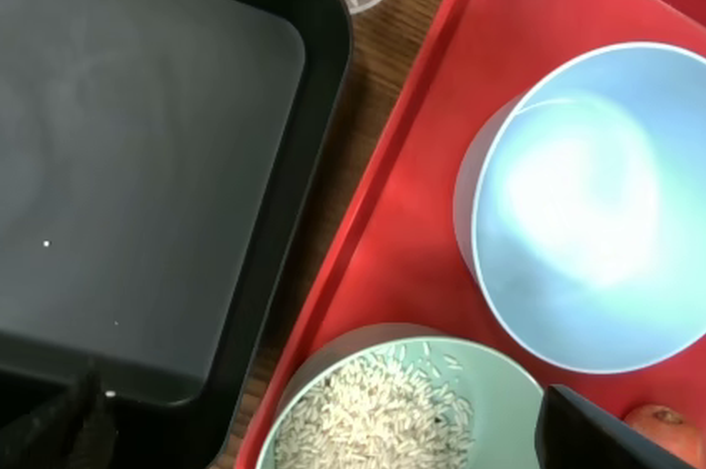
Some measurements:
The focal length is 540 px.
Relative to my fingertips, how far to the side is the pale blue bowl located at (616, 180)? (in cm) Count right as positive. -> 13.1
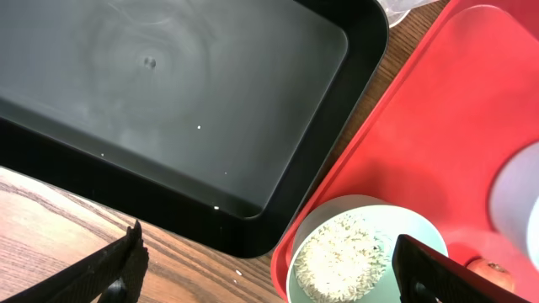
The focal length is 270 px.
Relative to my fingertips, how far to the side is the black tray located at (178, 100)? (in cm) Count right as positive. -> -6.6
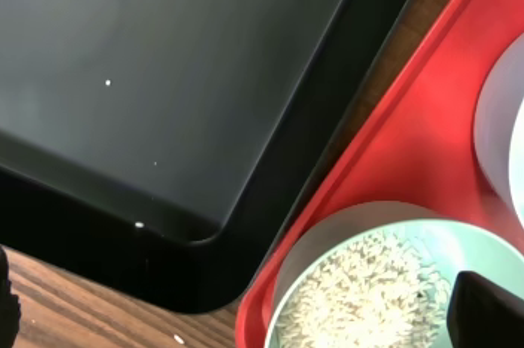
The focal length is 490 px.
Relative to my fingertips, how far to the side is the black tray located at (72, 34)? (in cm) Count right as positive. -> -6.7
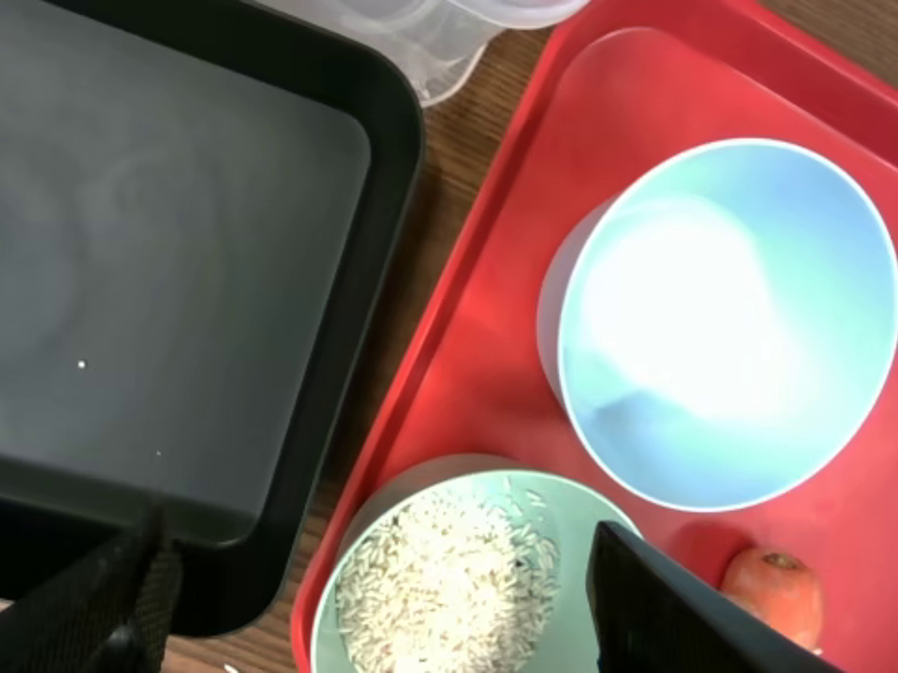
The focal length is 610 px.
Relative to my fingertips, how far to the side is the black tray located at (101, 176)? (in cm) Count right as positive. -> -9.4
